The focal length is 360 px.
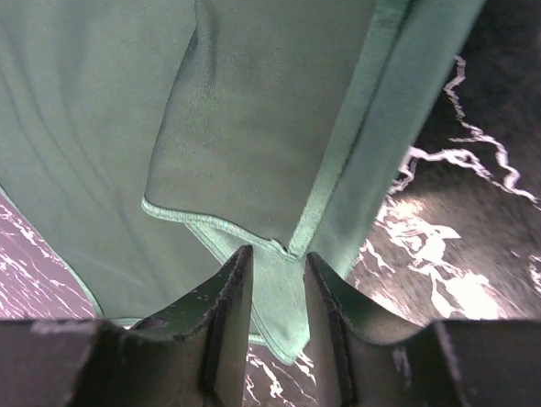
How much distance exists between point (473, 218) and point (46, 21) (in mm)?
206

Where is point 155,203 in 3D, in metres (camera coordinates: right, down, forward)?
(-0.067, 0.000, 0.212)

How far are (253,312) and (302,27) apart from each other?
6.89 inches

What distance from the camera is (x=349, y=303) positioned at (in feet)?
0.287

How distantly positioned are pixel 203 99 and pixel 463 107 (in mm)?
101

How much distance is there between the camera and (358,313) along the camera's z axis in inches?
3.15

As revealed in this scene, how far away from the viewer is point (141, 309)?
0.314 m

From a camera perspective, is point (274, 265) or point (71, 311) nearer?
point (274, 265)

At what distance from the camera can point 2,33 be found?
0.189 metres

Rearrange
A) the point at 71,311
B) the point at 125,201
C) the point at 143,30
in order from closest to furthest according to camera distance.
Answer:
1. the point at 143,30
2. the point at 125,201
3. the point at 71,311

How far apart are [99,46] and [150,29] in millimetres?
33

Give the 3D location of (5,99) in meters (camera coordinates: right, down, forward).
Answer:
(-0.162, -0.063, 0.223)

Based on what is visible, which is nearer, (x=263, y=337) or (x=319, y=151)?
(x=319, y=151)

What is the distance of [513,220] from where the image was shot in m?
0.125

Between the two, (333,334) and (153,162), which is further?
(153,162)

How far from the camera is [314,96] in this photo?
13.2cm

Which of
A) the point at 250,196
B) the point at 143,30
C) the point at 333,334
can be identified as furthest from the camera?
the point at 250,196

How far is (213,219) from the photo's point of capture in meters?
0.198

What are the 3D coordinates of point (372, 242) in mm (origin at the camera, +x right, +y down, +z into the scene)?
(46, 17, 159)

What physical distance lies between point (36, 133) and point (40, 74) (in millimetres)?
49

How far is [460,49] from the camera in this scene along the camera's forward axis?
0.340 ft

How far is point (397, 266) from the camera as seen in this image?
160 millimetres
